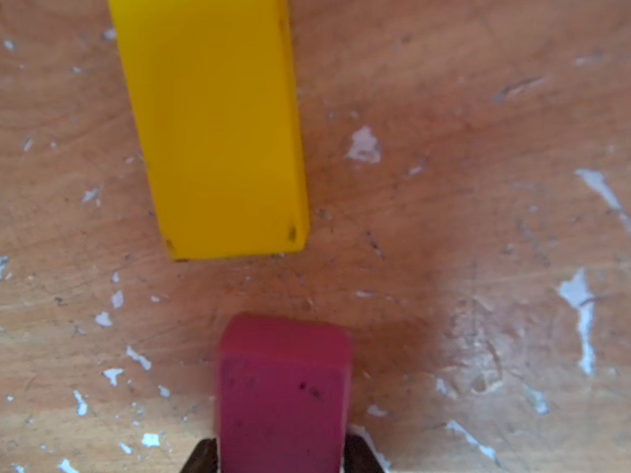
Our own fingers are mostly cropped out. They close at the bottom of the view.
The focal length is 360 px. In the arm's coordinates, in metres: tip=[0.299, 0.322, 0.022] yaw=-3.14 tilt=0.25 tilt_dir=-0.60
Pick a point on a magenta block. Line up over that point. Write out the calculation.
Magenta block: at (282, 385)
Going straight down, the gripper lands at: (285, 458)
Gap right in the image ~ 0.001 m
Gap up in the image ~ 0.028 m
Image right, in the arm's axes = (cos(yaw), sin(yaw)) = (cos(-3.14), sin(-3.14)) = (-1.000, -0.002)
Image up, in the arm's axes = (-sin(yaw), cos(yaw)) = (0.002, -1.000)
Move = gap right * image right + gap up * image up = 0.001 * (-1.000, -0.002) + 0.028 * (0.002, -1.000) = (-0.001, -0.028) m
Target = tip + move = (0.299, 0.322) + (-0.001, -0.028) = (0.298, 0.294) m
Distance to move = sqrt((-0.001)**2 + (-0.028)**2) = 0.028 m
Lined up before moving (within 0.02 m)? 0.028 >= 0.02, so no
